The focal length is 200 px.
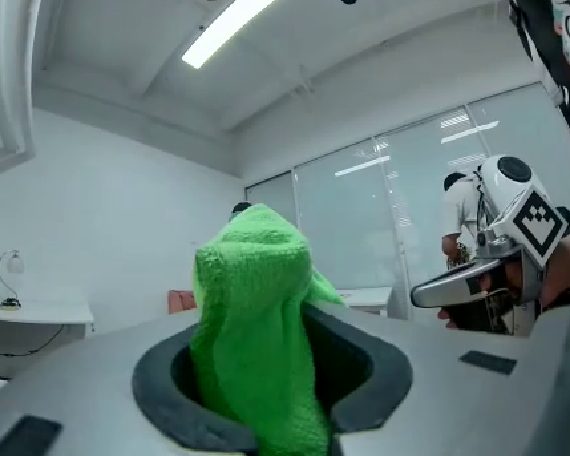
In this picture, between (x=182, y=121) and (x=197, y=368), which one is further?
(x=182, y=121)

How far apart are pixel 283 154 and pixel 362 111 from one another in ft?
4.13

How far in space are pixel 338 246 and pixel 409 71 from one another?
2356 millimetres

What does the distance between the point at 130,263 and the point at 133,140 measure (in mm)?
1546

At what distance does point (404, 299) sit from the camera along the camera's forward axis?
6.283 feet

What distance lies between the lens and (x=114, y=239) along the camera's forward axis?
67.88 inches

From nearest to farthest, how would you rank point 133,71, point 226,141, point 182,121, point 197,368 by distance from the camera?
point 197,368 < point 133,71 < point 182,121 < point 226,141

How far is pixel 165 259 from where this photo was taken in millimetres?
2171

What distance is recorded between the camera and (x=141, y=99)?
2083 millimetres

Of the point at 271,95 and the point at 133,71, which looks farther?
the point at 271,95

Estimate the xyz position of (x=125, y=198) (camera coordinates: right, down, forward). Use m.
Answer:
(-1.804, -0.296, 1.867)

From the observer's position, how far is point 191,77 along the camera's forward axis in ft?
6.97

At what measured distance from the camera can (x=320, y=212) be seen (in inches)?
100.09

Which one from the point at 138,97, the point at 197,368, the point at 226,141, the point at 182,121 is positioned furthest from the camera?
the point at 226,141

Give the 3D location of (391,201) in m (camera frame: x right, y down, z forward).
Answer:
(1.155, -0.269, 2.045)

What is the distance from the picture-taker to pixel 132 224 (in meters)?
1.90

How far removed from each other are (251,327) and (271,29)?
2800mm

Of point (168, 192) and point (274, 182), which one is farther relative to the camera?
point (274, 182)

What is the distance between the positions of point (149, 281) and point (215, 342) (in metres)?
2.49

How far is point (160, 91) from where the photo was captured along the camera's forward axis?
86.44 inches

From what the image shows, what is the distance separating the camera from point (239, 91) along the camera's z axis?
254.4cm

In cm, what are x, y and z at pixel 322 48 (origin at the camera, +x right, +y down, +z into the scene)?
(52.8, -229.0, 199.1)

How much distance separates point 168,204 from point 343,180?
2.23 metres
